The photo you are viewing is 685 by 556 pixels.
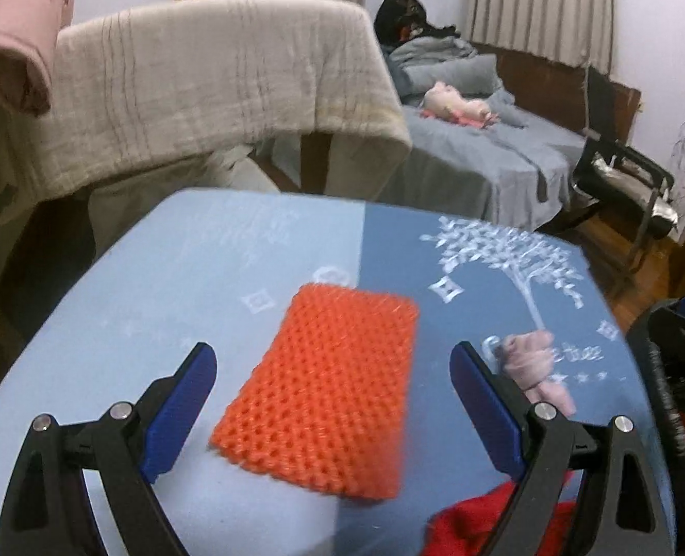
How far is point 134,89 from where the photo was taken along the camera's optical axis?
335 millimetres

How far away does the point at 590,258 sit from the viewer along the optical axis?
127.8 cm

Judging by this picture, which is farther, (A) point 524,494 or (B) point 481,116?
(B) point 481,116

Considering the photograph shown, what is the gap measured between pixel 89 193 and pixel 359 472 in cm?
208.2

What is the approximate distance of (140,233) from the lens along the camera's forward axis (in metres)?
0.315

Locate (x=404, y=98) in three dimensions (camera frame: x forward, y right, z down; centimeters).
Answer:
(139.5, 32.1, -90.1)

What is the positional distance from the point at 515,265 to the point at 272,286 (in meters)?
0.256

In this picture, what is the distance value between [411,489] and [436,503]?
0.018 meters

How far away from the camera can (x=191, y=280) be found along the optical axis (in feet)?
0.859

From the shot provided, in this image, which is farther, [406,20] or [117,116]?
[406,20]

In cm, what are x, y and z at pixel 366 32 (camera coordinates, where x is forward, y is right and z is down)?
(45.4, 4.7, -44.8)

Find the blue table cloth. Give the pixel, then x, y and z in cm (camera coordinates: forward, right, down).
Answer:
(229, 255), at (29.3, -10.9, -2.1)

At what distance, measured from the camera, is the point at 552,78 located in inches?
70.32

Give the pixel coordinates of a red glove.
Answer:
[486,534]

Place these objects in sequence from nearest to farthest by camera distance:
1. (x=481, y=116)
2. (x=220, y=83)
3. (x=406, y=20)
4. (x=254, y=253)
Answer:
1. (x=254, y=253)
2. (x=220, y=83)
3. (x=481, y=116)
4. (x=406, y=20)

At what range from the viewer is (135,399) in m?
0.169

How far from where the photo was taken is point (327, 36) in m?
0.442

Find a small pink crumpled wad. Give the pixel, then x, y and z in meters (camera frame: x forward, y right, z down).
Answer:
(535, 371), at (0.176, 0.128, 0.063)

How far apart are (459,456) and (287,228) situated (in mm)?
270

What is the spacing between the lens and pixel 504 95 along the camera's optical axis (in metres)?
1.419
